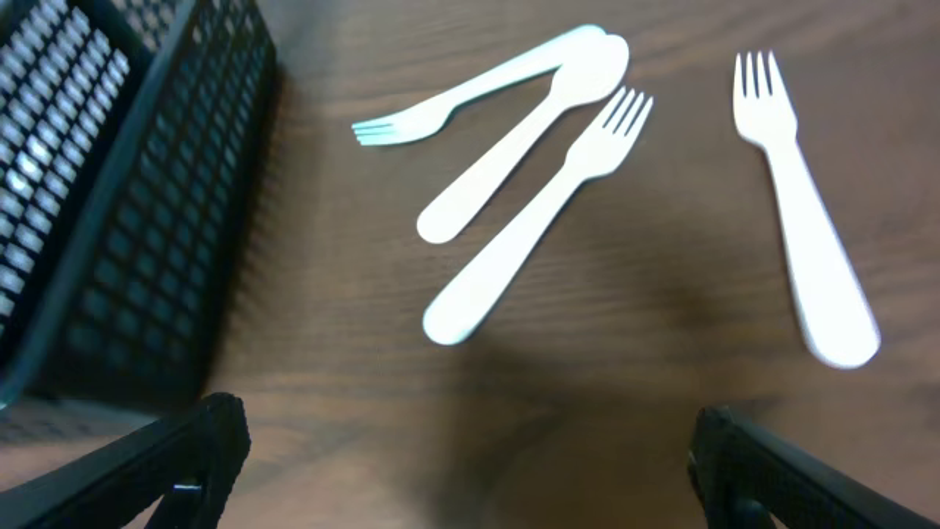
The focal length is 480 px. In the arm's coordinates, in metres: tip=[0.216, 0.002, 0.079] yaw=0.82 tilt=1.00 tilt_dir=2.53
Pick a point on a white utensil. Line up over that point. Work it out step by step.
White utensil: at (837, 321)
Going straight down, the gripper lands at: (516, 491)
Offset right in the picture ≈ 0.126 m
Offset up in the picture ≈ 0.059 m
Picture right, in the arm's axes = (cos(yaw), sin(yaw)) = (cos(0.82), sin(0.82)) = (0.682, 0.731)
Picture up, in the arm's axes = (-sin(yaw), cos(yaw)) = (-0.731, 0.682)
Move = offset right × picture right + offset up × picture up = 0.126 × (0.682, 0.731) + 0.059 × (-0.731, 0.682) = (0.043, 0.132) m
New position = tip + move = (0.216, 0.002) + (0.043, 0.132) = (0.259, 0.134) m
Distance to move = √(0.043² + 0.132²) = 0.139 m
Lined up to begin with (within 0.02 m)? 0.139 ≥ 0.02, so no
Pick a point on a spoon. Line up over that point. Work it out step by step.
Spoon: at (589, 75)
Going straight down, the gripper lands at: (516, 491)
Offset right in the picture ≈ 0.052 m
Offset up in the picture ≈ 0.215 m
Picture right, in the arm's axes = (cos(yaw), sin(yaw)) = (cos(0.82), sin(0.82)) = (0.682, 0.731)
Picture up, in the arm's axes = (-sin(yaw), cos(yaw)) = (-0.731, 0.682)
Move = offset right × picture right + offset up × picture up = 0.052 × (0.682, 0.731) + 0.215 × (-0.731, 0.682) = (-0.122, 0.185) m
New position = tip + move = (0.216, 0.002) + (-0.122, 0.185) = (0.094, 0.187) m
Distance to move = √((-0.122)² + 0.185²) = 0.222 m
Lined up to begin with (within 0.02 m)? 0.222 ≥ 0.02, so no
